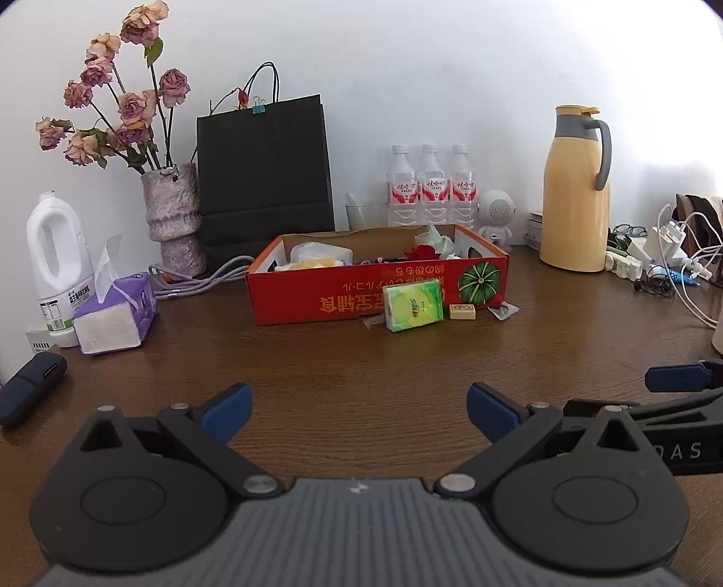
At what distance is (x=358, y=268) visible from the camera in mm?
392

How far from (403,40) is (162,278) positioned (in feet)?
2.364

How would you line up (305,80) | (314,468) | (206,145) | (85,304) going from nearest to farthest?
(314,468) < (85,304) < (206,145) < (305,80)

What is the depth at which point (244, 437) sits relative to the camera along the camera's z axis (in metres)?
0.240

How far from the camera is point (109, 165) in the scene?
0.622 meters

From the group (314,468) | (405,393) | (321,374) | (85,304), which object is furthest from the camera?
(85,304)

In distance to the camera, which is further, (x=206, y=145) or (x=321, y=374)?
(x=206, y=145)

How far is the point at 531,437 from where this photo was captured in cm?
7.4

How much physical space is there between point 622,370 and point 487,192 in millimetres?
494

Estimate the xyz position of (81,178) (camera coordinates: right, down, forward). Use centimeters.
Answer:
(-74.2, -33.2, 62.4)

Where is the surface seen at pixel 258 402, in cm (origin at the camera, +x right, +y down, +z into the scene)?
(-9.0, 8.8, 28.1)

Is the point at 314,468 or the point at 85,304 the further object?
the point at 85,304

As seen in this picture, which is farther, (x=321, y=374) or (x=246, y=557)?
(x=321, y=374)

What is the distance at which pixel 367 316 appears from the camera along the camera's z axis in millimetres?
422

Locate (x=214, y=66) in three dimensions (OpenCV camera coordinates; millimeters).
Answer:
(-323, -524, 563)

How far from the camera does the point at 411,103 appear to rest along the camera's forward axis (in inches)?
24.31

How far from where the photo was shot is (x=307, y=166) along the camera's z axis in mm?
563

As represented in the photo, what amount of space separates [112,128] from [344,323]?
62.7cm

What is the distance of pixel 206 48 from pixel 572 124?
0.777 meters

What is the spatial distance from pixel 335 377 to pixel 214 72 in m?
0.701

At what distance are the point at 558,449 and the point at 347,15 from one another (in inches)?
31.71

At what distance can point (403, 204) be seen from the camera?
0.649 metres

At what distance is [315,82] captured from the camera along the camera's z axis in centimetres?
59.5
